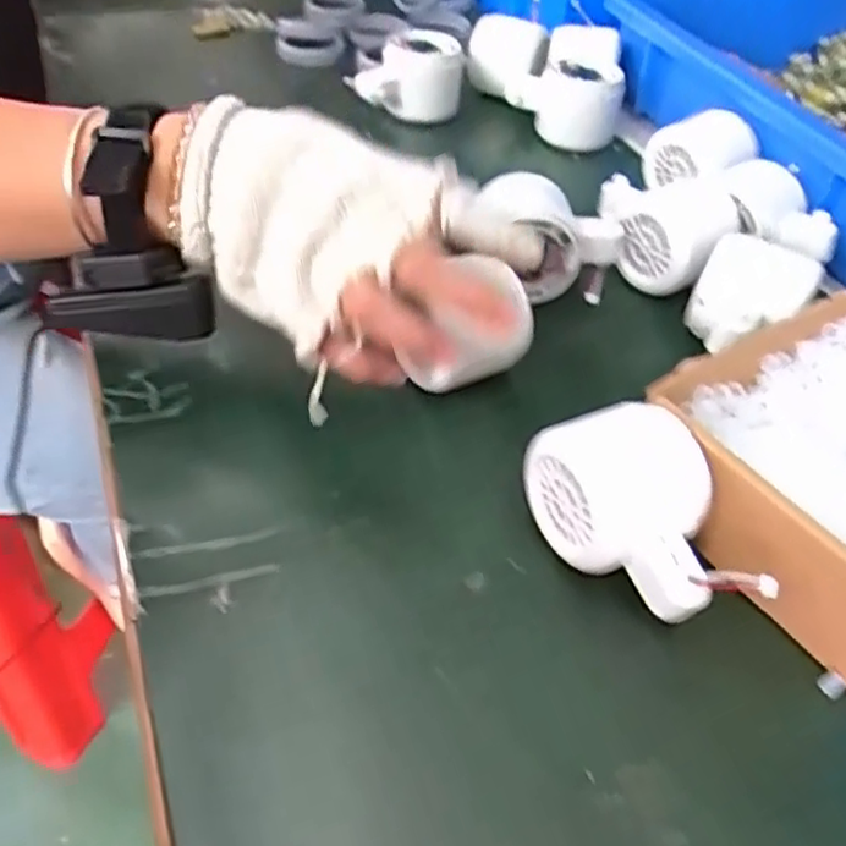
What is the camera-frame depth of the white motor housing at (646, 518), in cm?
31.9
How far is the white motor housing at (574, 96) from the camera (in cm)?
63.8
